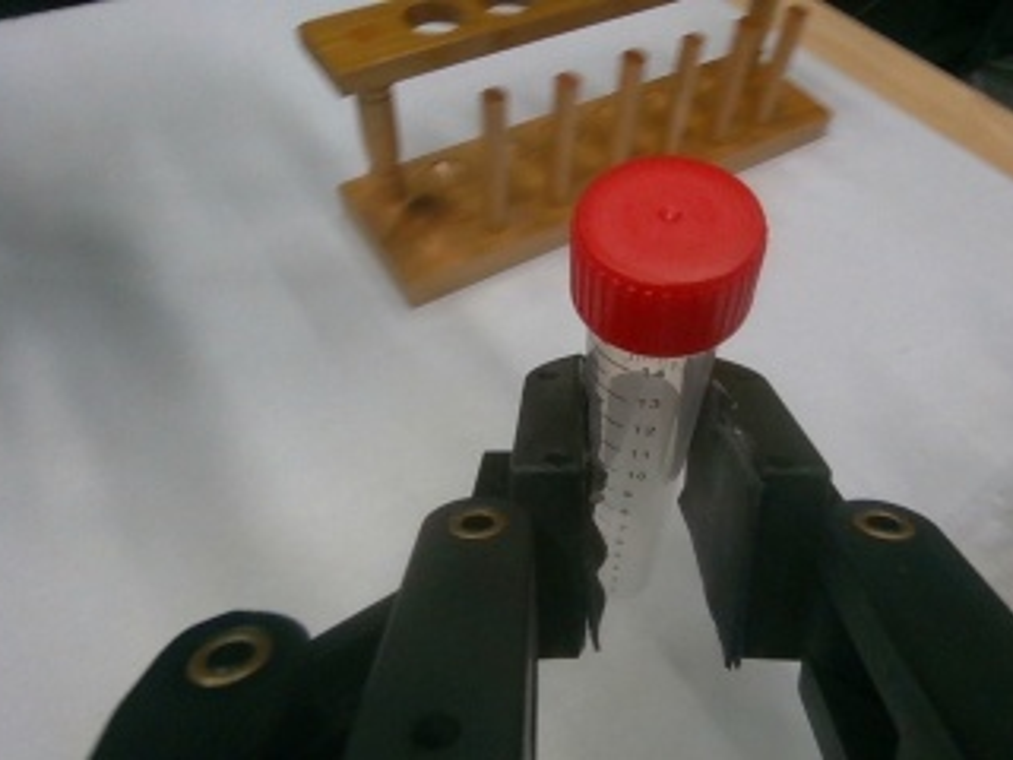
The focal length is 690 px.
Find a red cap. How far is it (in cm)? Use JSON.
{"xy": [669, 213], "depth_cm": 6.0}
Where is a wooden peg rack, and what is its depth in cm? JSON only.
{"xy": [457, 210], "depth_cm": 28.7}
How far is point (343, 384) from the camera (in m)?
0.25
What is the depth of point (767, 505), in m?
0.07
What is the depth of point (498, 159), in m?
0.26
